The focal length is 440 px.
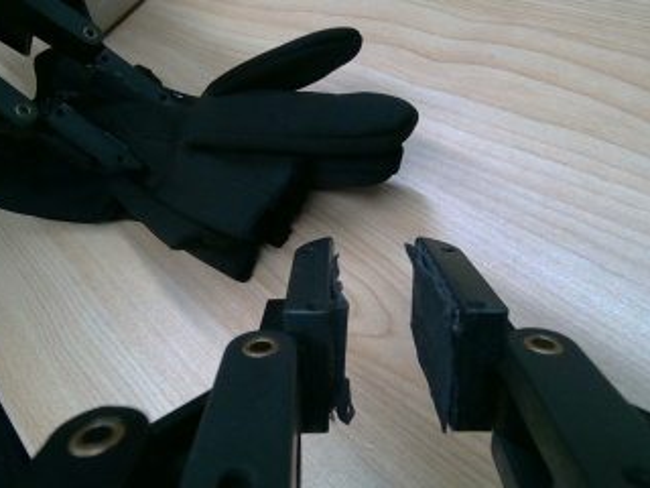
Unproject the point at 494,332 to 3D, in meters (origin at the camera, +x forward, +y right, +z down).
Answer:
(0.072, 0.028, 0.015)

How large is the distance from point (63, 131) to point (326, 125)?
0.103m

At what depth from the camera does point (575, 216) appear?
0.482 feet

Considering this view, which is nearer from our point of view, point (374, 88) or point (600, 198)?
point (600, 198)

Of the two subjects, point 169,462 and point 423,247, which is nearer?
point 169,462

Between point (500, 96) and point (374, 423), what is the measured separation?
0.443ft

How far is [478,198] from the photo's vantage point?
6.31 inches

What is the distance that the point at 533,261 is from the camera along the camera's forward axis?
0.474 ft

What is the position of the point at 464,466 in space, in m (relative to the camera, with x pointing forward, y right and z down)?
(0.124, 0.040, 0.064)

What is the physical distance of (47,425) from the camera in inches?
6.65

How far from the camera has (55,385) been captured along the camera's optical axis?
17.6 cm

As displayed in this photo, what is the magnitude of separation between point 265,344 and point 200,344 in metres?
0.102

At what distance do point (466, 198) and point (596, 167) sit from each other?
1.80 inches

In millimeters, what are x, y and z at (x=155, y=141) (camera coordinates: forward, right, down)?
(187, -71, -43)

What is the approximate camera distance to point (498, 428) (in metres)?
0.075

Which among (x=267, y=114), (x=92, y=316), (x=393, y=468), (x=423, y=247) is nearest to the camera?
(x=423, y=247)

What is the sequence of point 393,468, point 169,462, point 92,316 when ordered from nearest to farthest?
point 169,462, point 393,468, point 92,316

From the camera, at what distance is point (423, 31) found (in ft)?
0.674

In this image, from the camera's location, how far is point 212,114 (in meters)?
0.169

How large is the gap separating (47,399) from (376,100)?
17.0cm

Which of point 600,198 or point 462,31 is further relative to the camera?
point 462,31

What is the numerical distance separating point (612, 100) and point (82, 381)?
9.05 inches

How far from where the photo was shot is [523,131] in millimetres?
167
